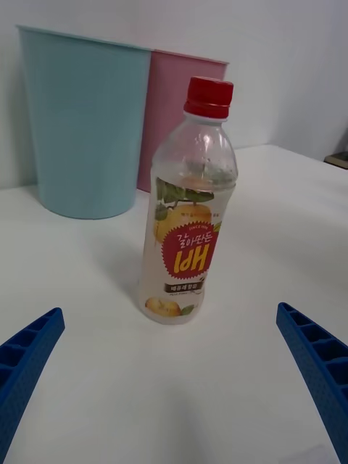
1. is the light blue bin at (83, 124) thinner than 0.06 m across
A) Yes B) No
B
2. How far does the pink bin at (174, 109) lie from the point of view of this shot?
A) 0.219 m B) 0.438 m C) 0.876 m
B
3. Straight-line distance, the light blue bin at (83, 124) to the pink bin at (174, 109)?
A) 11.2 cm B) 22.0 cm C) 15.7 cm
C
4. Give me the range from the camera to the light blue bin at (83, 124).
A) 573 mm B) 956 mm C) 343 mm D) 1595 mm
C
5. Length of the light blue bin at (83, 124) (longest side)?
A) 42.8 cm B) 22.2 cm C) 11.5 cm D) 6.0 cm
B
